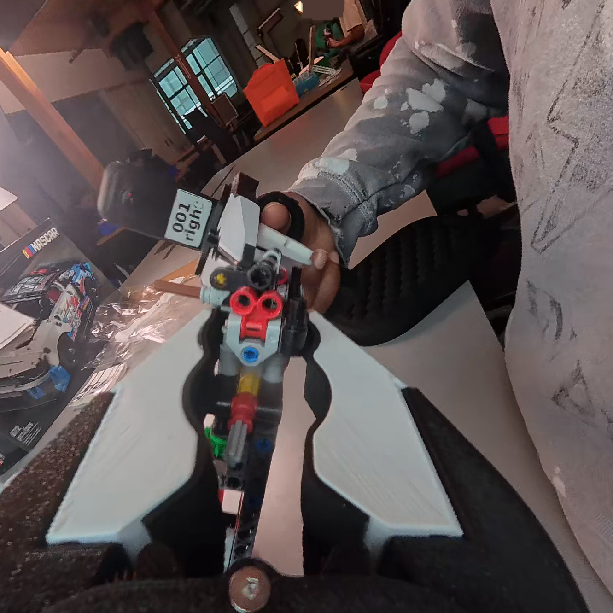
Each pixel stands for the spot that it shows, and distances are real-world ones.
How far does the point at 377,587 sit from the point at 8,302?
0.778 meters

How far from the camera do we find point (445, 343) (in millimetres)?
312

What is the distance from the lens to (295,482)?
270mm

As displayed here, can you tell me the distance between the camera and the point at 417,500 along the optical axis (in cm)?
6.6

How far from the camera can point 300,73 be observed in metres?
3.078

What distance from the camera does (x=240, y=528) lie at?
109mm

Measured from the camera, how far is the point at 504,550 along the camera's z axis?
0.059m

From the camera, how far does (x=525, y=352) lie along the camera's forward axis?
218mm

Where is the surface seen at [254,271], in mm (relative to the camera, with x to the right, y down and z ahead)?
(-17, -9, 114)

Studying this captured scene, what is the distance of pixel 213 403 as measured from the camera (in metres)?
0.108

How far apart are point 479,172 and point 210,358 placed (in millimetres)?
854

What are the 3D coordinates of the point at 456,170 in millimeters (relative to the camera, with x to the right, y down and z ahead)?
(295, -263, 826)

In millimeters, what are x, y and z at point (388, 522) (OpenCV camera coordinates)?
(14, 38, 62)

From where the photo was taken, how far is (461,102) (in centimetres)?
35.1
